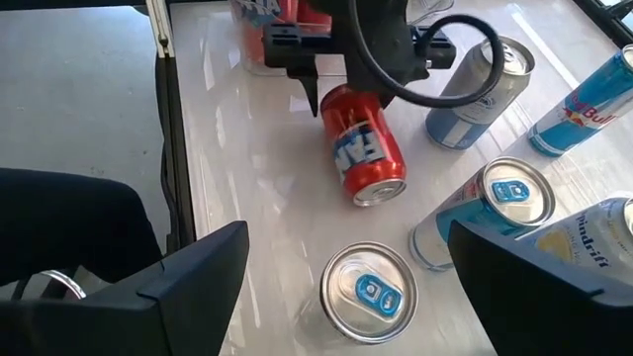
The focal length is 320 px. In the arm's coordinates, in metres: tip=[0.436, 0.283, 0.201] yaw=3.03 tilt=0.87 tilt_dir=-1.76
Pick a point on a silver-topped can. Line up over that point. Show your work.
Silver-topped can: at (369, 290)
Spot straight below the gripper: (329, 276)
Gap right in the picture ≈ 0.022 m
Gap up in the picture ≈ -0.006 m
Picture right, in the arm's axes = (cos(yaw), sin(yaw)) = (cos(3.03), sin(3.03)) = (-0.994, 0.111)
Picture up, in the arm's axes = (-sin(yaw), cos(yaw)) = (-0.111, -0.994)
Move = gap right × picture right + gap up × picture up = 0.022 × (-0.994, 0.111) + (-0.006) × (-0.111, -0.994) = (-0.021, 0.008) m
Goal = tip + move = (0.436, 0.283) + (-0.021, 0.008) = (0.415, 0.291) m
Distance to move = √((-0.021)² + 0.008²) = 0.022 m
Lined up before moving (within 0.02 m)? 0.022 ≥ 0.02, so no
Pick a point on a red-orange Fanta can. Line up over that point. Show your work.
Red-orange Fanta can: at (363, 156)
Spot straight below the gripper: (329, 276)
Gap right in the picture ≈ 0.038 m
Gap up in the picture ≈ 0.118 m
Picture right, in the arm's axes = (cos(yaw), sin(yaw)) = (cos(3.03), sin(3.03)) = (-0.994, 0.111)
Picture up, in the arm's axes = (-sin(yaw), cos(yaw)) = (-0.111, -0.994)
Move = gap right × picture right + gap up × picture up = 0.038 × (-0.994, 0.111) + 0.118 × (-0.111, -0.994) = (-0.051, -0.113) m
Goal = tip + move = (0.436, 0.283) + (-0.051, -0.113) = (0.385, 0.170) m
Distance to move = √((-0.051)² + (-0.113)²) = 0.124 m
Lined up before moving (within 0.02 m)? 0.124 ≥ 0.02, so no
